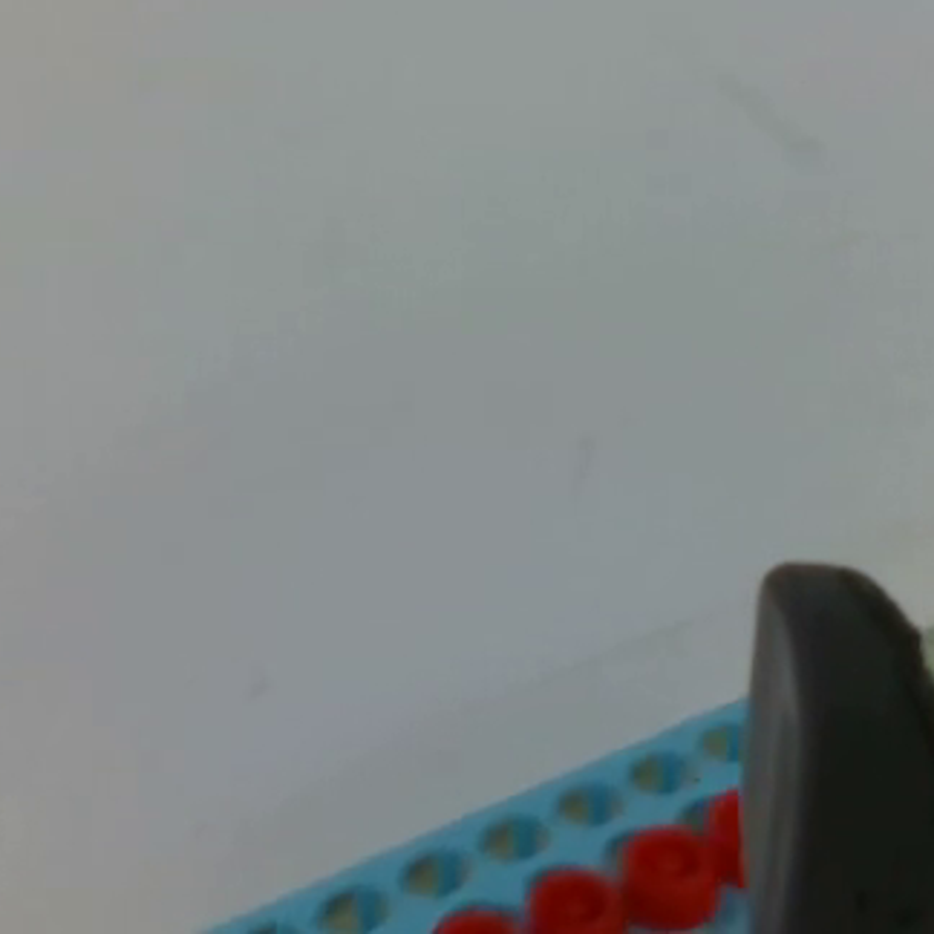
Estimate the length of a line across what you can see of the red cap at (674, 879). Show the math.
Physical span ≈ 2.9 cm
Endpoints: (621, 879), (719, 879)
Span in the image = 719 − 621 = 98 px
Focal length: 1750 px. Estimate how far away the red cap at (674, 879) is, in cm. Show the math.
Depth = focal length × physical span / span in the image = 1750 × 2.9 / 98 = 51.8 cm
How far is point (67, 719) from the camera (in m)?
0.603
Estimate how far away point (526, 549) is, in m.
0.672
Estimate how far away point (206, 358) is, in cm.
57.6
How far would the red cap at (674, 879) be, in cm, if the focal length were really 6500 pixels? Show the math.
Depth = focal length × physical span / span in the image = 6500 × 2.9 / 98 = 192.3 cm
